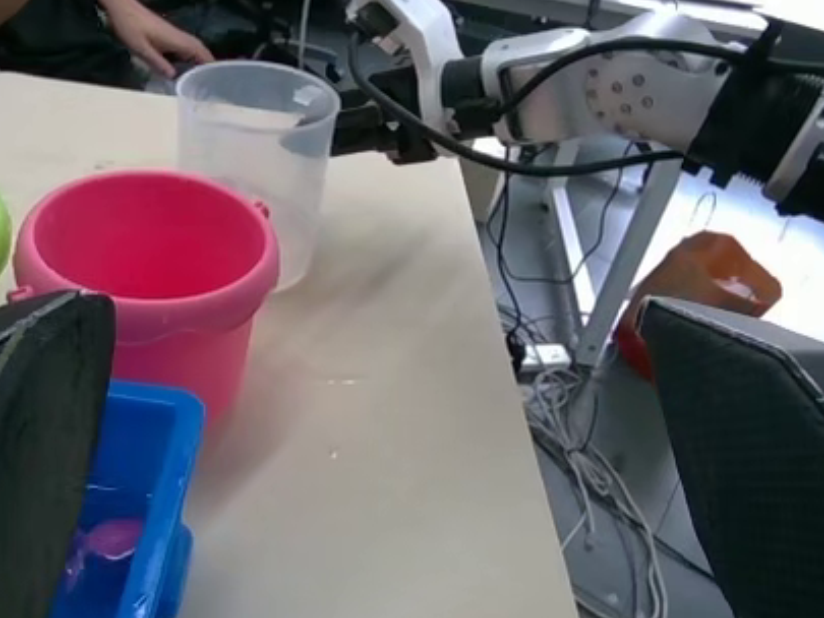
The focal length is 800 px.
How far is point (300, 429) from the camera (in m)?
0.39
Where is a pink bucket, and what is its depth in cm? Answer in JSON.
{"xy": [192, 234], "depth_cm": 38.0}
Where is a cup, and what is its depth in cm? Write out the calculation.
Location: (257, 133)
Opposite edges: (177, 159), (324, 183)
Span in pixels = √((324 − 177)² + (183 − 159)²) = 149 px
Real span ≈ 8.4 cm
Depth = focal length × real span ÷ span in pixels = 800 × 8.4 ÷ 149 = 45.1 cm
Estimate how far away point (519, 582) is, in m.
0.34
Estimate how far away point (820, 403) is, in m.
0.07
